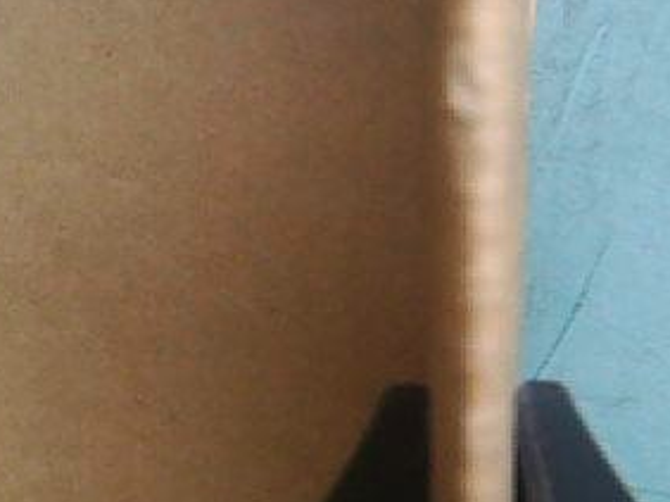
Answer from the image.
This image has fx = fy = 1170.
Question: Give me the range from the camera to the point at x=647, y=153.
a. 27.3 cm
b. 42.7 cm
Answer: a. 27.3 cm

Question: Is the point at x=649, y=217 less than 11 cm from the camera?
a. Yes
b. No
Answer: b. No

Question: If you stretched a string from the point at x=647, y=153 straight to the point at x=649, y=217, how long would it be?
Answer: 1.5 cm

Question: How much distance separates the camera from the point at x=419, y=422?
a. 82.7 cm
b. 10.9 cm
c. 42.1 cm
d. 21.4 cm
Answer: b. 10.9 cm

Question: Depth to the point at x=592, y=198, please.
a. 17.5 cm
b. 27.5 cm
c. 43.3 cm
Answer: b. 27.5 cm

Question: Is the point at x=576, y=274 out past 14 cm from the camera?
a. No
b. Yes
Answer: b. Yes

